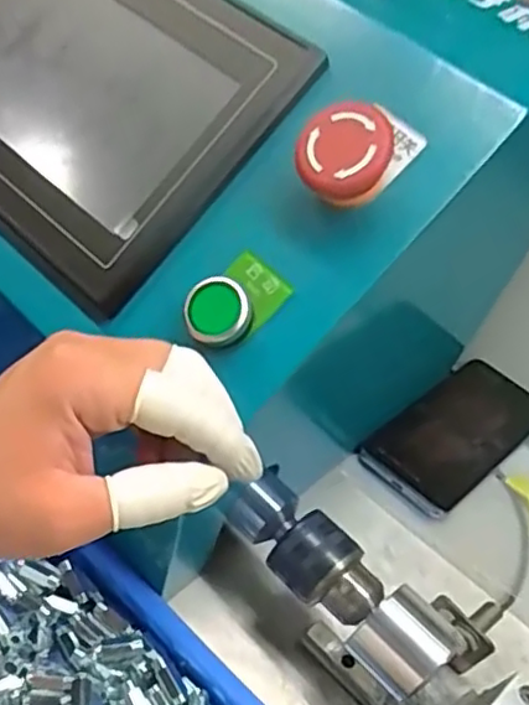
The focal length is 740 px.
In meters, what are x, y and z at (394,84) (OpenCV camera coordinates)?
(0.053, -0.110, 0.344)

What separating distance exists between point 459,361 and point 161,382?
0.367 metres

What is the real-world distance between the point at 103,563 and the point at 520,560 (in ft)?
0.878

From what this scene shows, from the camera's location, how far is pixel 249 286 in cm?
33.2

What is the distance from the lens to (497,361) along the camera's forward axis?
1.938ft

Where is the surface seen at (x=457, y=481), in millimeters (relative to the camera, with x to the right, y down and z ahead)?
(128, 91, 510)

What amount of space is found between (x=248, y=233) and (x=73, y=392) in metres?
0.121

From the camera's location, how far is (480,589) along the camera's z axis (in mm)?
466

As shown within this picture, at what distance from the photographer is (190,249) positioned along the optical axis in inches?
13.59

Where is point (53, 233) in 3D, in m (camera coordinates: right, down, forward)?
(-0.103, -0.055, 0.358)

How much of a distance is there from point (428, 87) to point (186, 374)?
0.534ft

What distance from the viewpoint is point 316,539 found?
1.188 ft

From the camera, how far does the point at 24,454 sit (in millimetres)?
261

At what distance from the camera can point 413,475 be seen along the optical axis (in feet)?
1.653

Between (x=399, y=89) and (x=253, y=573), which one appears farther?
(x=253, y=573)

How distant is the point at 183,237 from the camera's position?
346 mm

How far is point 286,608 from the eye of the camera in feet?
1.434

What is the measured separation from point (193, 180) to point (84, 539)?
0.569 ft
